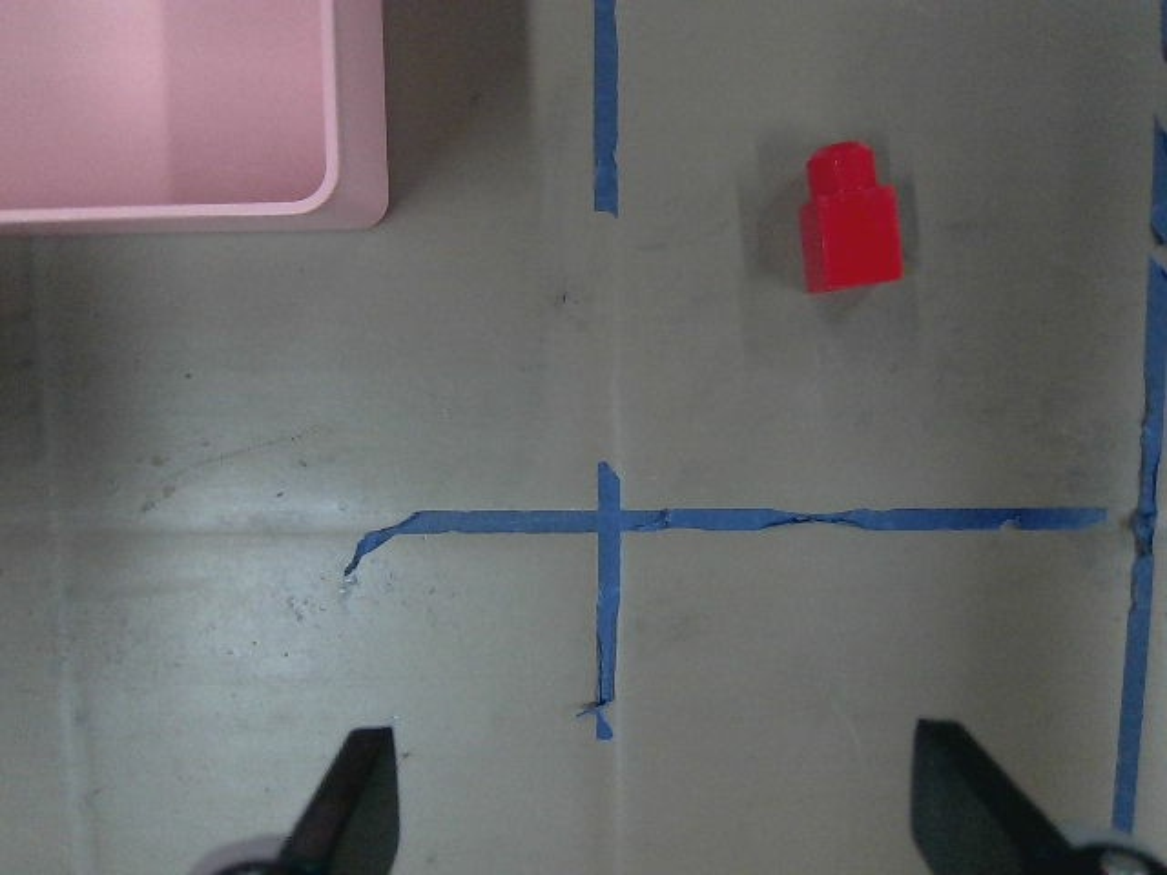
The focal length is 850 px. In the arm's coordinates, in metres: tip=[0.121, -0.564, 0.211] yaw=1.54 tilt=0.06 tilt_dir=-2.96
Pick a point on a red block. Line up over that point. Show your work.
Red block: pixel (850, 219)
Spot straight below the gripper: (622, 542)
Error right in the image ≈ 0.090 m
Error up in the image ≈ 0.132 m
Image right, in the arm's axes = (cos(yaw), sin(yaw)) = (cos(1.54), sin(1.54)) = (0.031, 1.000)
Image up, in the arm's axes = (-sin(yaw), cos(yaw)) = (-1.000, 0.031)
Move = error right × image right + error up × image up = 0.090 × (0.031, 1.000) + 0.132 × (-1.000, 0.031) = (-0.129, 0.094) m
New position = tip + move = (0.121, -0.564) + (-0.129, 0.094) = (-0.008, -0.470) m
Distance to move = √((-0.129)² + 0.094²) = 0.160 m
Lined up before moving (within 0.02 m)? 0.160 ≥ 0.02, so no
